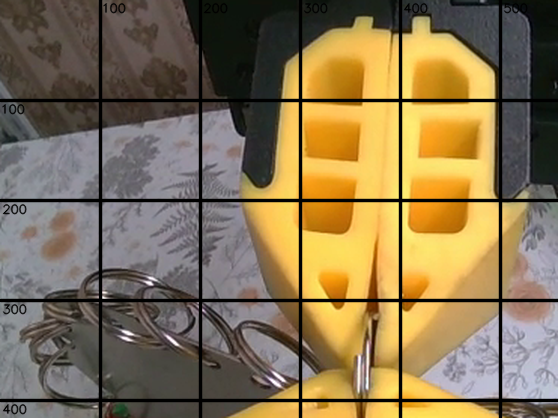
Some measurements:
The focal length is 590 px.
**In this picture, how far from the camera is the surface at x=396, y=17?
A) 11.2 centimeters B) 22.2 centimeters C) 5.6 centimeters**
A

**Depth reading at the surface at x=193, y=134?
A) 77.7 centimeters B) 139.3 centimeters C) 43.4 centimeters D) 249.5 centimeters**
A

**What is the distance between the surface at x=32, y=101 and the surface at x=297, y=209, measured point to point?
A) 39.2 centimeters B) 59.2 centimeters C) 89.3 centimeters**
C

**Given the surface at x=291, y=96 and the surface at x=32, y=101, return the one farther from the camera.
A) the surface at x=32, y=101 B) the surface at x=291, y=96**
A

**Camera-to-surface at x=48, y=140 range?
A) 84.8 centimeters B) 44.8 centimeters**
A

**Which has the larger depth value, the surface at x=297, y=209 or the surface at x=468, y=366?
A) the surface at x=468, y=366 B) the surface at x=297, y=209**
A

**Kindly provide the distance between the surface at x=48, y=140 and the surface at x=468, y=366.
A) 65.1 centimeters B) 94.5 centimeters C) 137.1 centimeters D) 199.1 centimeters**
A

